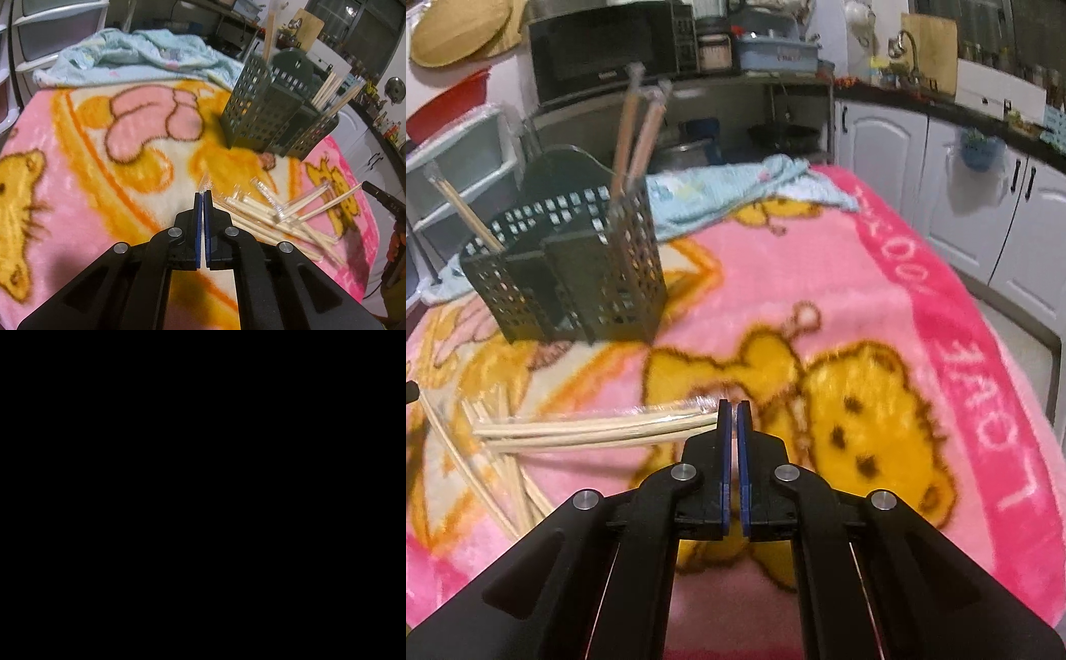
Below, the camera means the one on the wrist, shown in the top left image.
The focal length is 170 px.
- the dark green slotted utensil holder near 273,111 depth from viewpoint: 19.4 cm
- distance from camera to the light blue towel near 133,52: 25.8 cm
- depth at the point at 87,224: 11.4 cm
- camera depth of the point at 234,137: 22.3 cm
